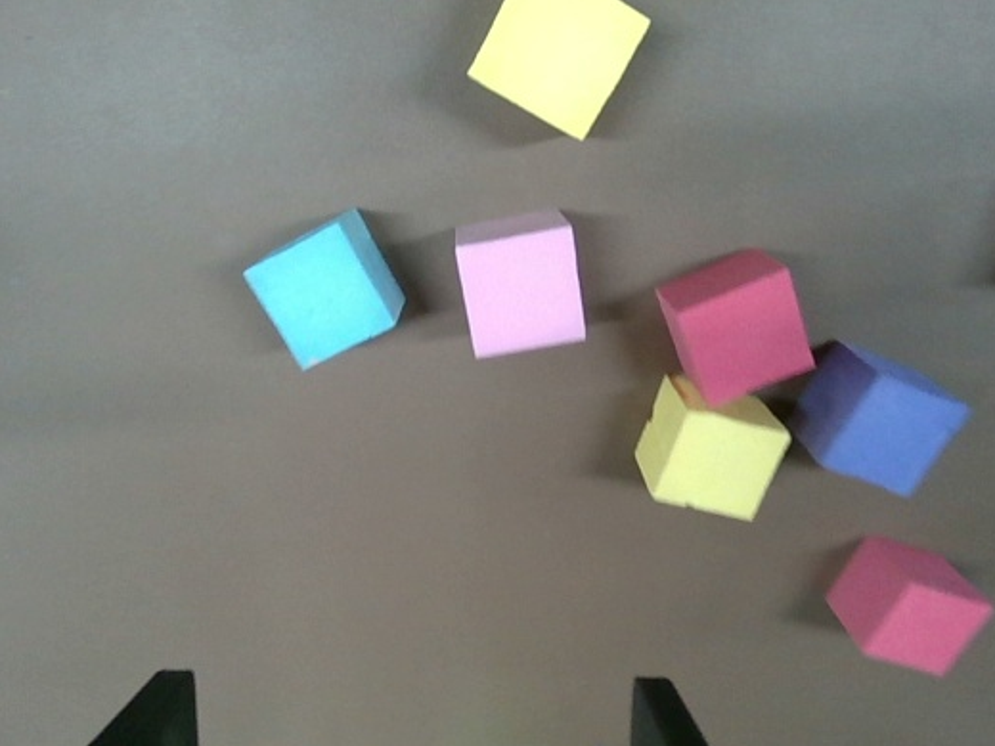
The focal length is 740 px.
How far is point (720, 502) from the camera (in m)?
0.437
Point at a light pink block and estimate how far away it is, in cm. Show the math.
Location: (517, 263)
Edge pixels: (510, 218), (532, 348)
Size in the image = sqrt((532 - 510)^2 + (348 - 218)^2) = 132 px
True size: about 7.2 cm
Depth = focal length * true size / size in the image = 740 * 7.2 / 132 = 40.4 cm
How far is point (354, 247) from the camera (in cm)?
38.7
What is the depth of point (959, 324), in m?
0.452
